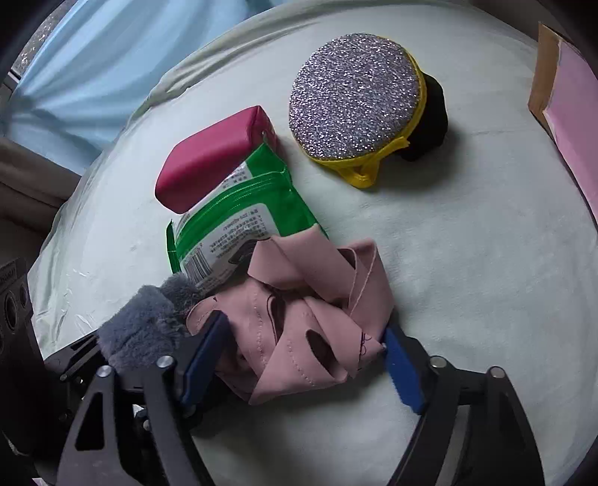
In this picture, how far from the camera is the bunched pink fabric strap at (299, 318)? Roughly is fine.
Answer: 9 cm
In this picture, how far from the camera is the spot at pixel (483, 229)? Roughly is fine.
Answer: 9 cm
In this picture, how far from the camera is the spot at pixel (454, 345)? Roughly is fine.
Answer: 8 cm
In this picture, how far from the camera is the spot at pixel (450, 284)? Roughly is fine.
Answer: 9 cm
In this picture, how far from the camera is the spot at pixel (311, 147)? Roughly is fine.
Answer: 12 cm
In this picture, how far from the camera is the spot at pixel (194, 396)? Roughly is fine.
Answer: 6 cm
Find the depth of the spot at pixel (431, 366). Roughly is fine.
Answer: 6 cm
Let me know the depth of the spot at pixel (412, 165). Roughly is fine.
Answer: 11 cm
